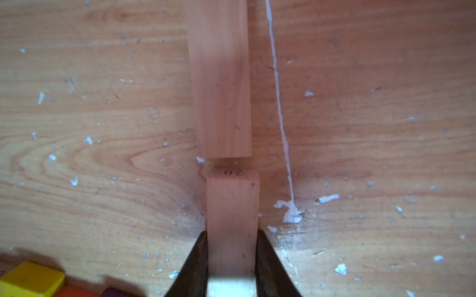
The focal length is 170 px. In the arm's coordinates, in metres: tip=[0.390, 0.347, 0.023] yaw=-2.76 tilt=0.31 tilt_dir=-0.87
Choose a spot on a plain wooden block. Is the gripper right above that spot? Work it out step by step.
Plain wooden block: at (232, 206)
Going straight down, the gripper lands at: (234, 239)
Gap right in the picture ≈ 0.000 m
Gap up in the picture ≈ 0.026 m
Picture right, in the arm's axes = (cos(yaw), sin(yaw)) = (cos(-2.76), sin(-2.76)) = (-0.928, -0.372)
Picture up, in the arm's axes = (-sin(yaw), cos(yaw)) = (0.372, -0.928)
Move = gap right × picture right + gap up × picture up = 0.000 × (-0.928, -0.372) + 0.026 × (0.372, -0.928) = (0.010, -0.024) m
New position = tip + move = (0.390, 0.347) + (0.010, -0.024) = (0.400, 0.323) m
Length of the move = √(0.010² + (-0.024)²) = 0.026 m
Lined up (within 0.02 m)? 0.026 ≥ 0.02, so no
